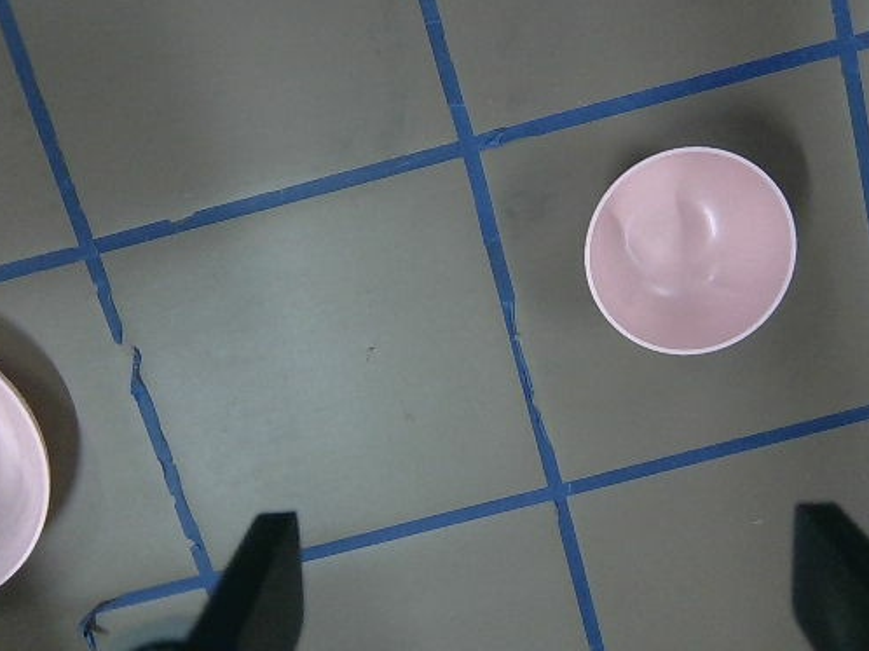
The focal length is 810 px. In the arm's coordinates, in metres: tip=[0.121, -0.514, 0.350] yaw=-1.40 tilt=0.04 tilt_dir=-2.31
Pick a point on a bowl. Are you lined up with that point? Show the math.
Bowl: at (690, 257)
Going straight down, the gripper lands at: (492, 252)
Gap right in the image ≈ 0.125 m
Gap up in the image ≈ -0.006 m
Image right, in the arm's axes = (cos(yaw), sin(yaw)) = (cos(-1.40), sin(-1.40)) = (0.170, -0.985)
Image up, in the arm's axes = (-sin(yaw), cos(yaw)) = (0.985, 0.170)
Move = gap right × image right + gap up × image up = 0.125 × (0.170, -0.985) + (-0.006) × (0.985, 0.170) = (0.015, -0.124) m
New position = tip + move = (0.121, -0.514) + (0.015, -0.124) = (0.136, -0.638) m
Length of the move = √(0.015² + (-0.124)²) = 0.125 m
Lined up (within 0.02 m)? 0.125 ≥ 0.02, so no
